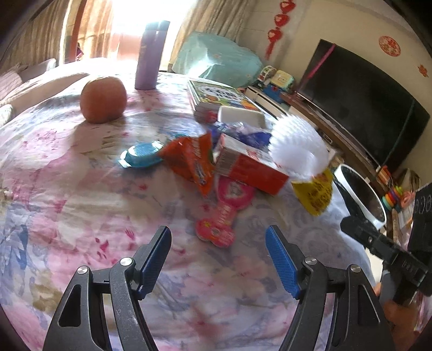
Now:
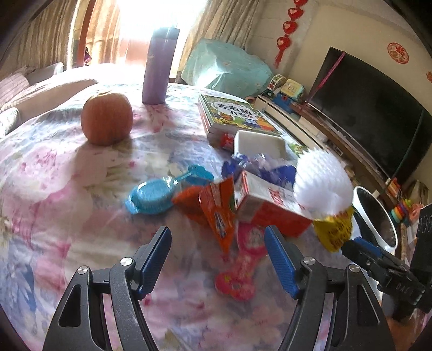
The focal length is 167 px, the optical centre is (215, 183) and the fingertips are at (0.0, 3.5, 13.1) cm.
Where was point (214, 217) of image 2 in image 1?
[195, 166]
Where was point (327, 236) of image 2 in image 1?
[307, 198]
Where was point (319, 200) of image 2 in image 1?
[294, 158]
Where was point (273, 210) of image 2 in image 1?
[249, 164]
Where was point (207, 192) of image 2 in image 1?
[189, 145]
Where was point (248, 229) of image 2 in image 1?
[227, 182]
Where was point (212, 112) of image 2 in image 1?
[198, 94]
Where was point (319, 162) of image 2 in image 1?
[292, 124]
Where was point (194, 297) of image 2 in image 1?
[176, 242]
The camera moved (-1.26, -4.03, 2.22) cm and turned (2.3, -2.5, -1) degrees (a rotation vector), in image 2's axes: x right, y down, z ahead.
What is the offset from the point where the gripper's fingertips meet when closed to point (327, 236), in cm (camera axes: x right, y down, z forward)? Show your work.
Same point in image 1: (307, 198)
Lens distortion: too large to triangulate
Estimated depth ≈ 17.9 cm
Right of the camera ≈ 15.0 cm
Down from the camera ≈ 7.0 cm
From the fingertips = (right, down, depth) - fingertips = (15.0, 7.0, 17.9) - (0.0, 3.5, 13.1) = (15.0, 3.5, 4.8) cm
Would the fingertips close on that exact spot? no
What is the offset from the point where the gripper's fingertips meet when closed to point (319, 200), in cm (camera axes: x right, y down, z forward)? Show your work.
Same point in image 1: (294, 158)
Lens distortion: too large to triangulate
Estimated depth ≈ 15.8 cm
Right of the camera ≈ 11.5 cm
Down from the camera ≈ 1.8 cm
From the fingertips = (right, down, depth) - fingertips = (11.5, 1.8, 15.8) - (0.0, 3.5, 13.1) = (11.5, -1.7, 2.7) cm
Would the fingertips close on that exact spot? no
